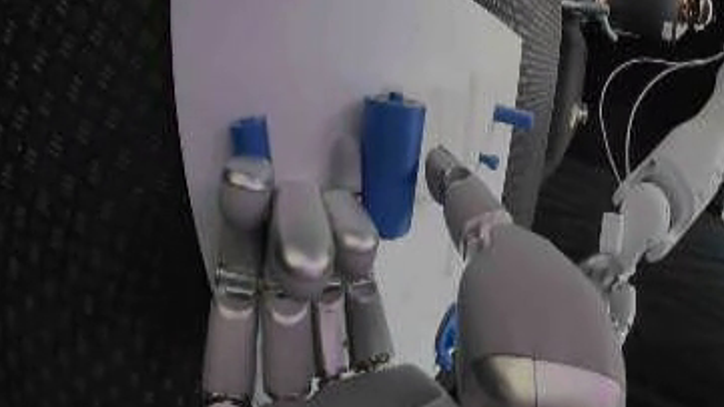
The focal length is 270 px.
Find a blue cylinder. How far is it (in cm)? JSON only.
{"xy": [392, 141], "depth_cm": 12.5}
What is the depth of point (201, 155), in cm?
8.6
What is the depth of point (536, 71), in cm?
42.0
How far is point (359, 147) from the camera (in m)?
0.150
